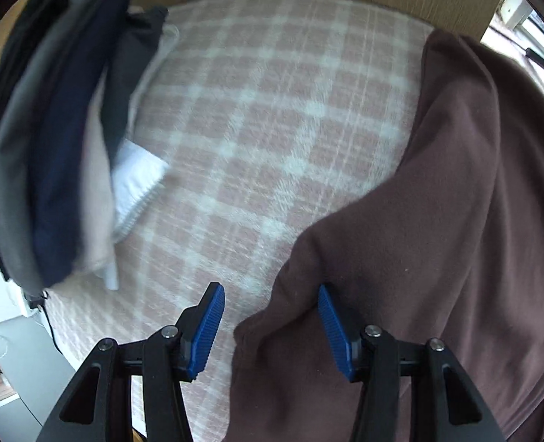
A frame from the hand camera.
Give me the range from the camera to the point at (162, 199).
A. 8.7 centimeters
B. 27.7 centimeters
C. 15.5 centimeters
C. 15.5 centimeters
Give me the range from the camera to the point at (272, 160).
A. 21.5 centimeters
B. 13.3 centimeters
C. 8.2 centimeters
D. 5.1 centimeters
B. 13.3 centimeters
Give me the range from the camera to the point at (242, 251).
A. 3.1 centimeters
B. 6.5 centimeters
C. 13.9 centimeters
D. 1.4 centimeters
C. 13.9 centimeters
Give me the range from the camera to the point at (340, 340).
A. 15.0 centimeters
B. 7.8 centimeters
B. 7.8 centimeters
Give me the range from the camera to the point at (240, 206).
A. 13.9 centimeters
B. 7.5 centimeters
A. 13.9 centimeters
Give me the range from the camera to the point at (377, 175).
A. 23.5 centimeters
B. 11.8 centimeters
B. 11.8 centimeters
